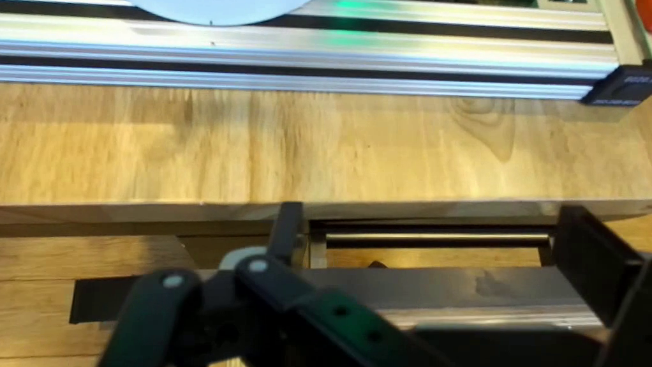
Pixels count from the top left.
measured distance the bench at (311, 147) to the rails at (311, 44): 5.4 cm
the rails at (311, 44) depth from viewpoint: 23.4 cm
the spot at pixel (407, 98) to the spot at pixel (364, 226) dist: 8.6 cm
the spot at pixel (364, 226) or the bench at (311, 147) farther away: The spot at pixel (364, 226)
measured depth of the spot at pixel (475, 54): 24.1 cm
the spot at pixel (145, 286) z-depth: 10.7 cm
